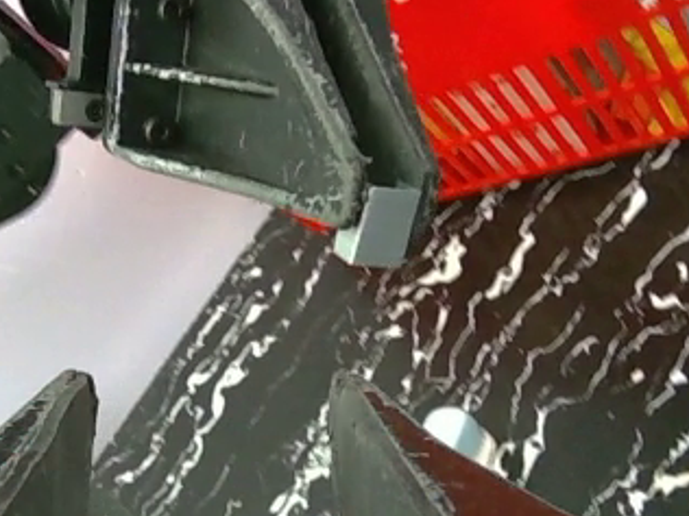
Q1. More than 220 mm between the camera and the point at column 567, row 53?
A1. yep

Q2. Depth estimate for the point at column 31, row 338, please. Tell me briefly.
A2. Approximately 737 mm.

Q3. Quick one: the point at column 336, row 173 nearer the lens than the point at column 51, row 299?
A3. yep

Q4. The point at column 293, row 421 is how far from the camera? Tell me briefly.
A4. Around 625 mm.

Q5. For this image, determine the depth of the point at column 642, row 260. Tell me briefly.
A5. Maybe 528 mm.

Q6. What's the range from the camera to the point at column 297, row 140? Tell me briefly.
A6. 182 mm.

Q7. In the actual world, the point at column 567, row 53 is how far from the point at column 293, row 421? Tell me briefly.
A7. Estimated: 310 mm.

